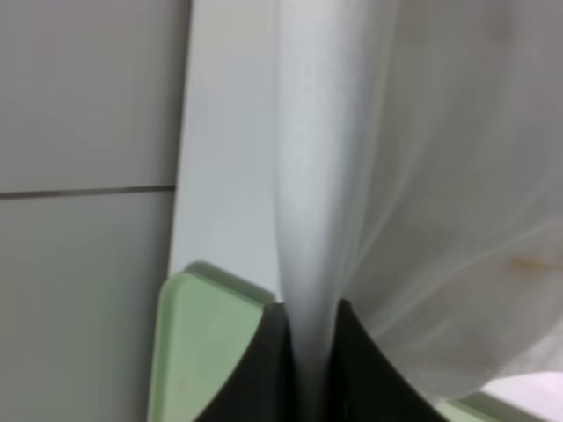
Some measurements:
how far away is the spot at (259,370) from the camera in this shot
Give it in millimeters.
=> 93 millimeters
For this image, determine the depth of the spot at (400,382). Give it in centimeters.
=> 9.0 centimeters
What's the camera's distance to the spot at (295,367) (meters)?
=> 0.106 meters
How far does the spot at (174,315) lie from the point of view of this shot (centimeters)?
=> 52.4 centimeters
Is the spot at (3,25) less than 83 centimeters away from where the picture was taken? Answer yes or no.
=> yes
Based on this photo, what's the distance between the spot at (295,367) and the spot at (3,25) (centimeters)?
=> 35.5 centimeters
